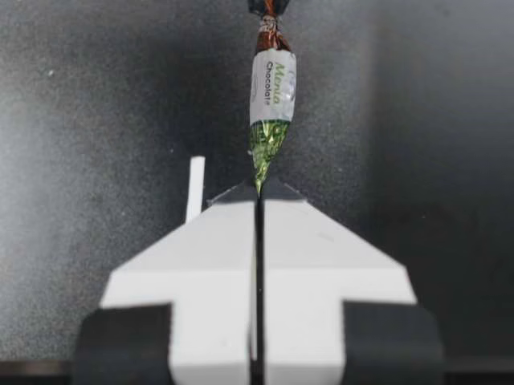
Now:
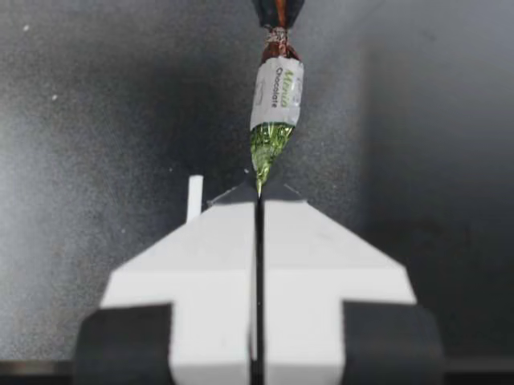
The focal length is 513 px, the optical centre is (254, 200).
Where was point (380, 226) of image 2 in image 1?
[385, 211]
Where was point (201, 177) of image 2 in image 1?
[202, 159]
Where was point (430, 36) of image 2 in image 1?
[444, 11]
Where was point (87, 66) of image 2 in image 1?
[84, 40]
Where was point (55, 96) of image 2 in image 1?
[51, 71]
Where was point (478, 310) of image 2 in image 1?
[481, 298]
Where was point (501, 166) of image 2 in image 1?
[512, 150]
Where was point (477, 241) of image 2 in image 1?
[484, 228]
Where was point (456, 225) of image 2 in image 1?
[463, 211]
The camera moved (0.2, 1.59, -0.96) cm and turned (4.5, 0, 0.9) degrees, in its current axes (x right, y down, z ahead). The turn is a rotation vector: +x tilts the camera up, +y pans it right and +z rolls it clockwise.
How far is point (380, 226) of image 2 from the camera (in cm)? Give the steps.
Same point in image 1: (385, 211)
Lens distortion: small
Without the rotation = (385, 211) rotated by (-4.5, 0, -0.9) degrees = (386, 249)
Parallax in y = 249 - 226 = 23 px
Pixels from centre = 249 - 200 = 49 px
Depth = (focal length * move down - pixels from centre * move ahead) / parallax = (513 * 1.59 - 49 * (-0.96)) / 23 = (815.67 - (-47.04)) / 23 = 862.71 / 23 = 37.5 cm
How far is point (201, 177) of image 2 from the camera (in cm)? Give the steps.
Same point in image 1: (202, 159)
Lens distortion: small
Without the rotation = (202, 159) rotated by (-4.5, 0, -0.9) degrees = (202, 200)
Parallax in y = 200 - 177 = 23 px
Pixels from centre = 200 - 200 = 0 px
Depth = (focal length * move down - pixels from centre * move ahead) / parallax = (513 * 1.59 - 0 * (-0.96)) / 23 = (815.67 - 0) / 23 = 815.67 / 23 = 35.5 cm
